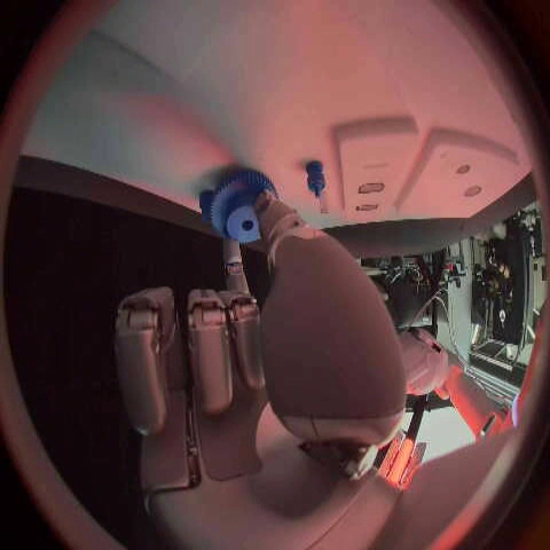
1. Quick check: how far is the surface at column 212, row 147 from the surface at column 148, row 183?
That's roughly 7.8 cm.
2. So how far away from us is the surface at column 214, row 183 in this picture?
Roughly 12.6 cm.
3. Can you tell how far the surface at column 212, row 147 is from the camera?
It's about 8.6 cm away.
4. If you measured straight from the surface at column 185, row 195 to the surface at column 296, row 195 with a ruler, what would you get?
About 11.6 cm, straight-line.
